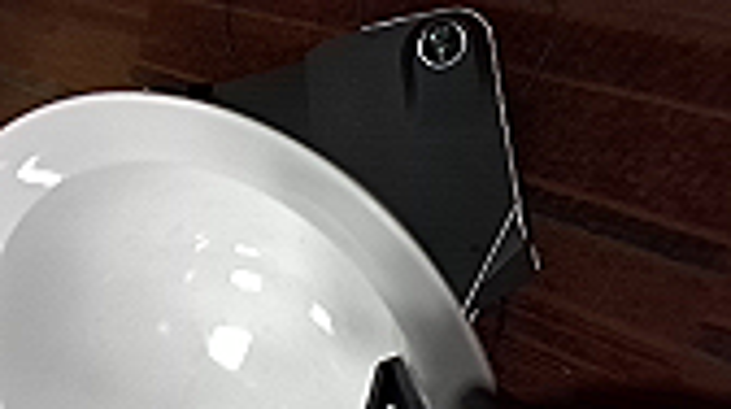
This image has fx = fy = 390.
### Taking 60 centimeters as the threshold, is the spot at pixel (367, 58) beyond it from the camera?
No

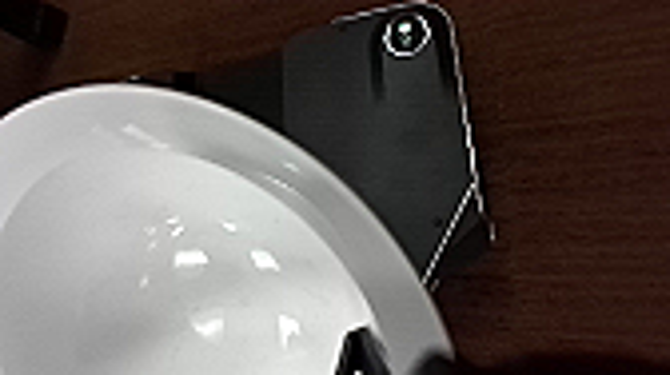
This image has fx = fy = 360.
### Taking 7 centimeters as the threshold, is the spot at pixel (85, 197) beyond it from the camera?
Yes

